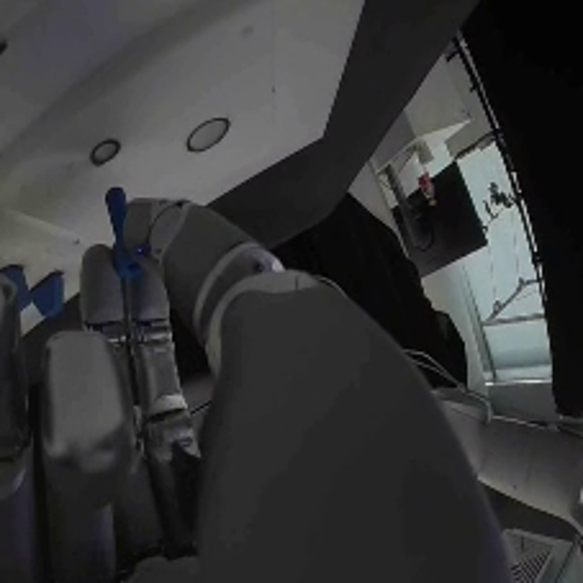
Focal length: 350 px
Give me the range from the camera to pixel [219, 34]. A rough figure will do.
0.11m
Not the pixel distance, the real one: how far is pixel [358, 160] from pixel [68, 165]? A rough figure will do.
0.35m
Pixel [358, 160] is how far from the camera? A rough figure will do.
0.41m
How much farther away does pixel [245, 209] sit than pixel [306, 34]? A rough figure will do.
0.19m
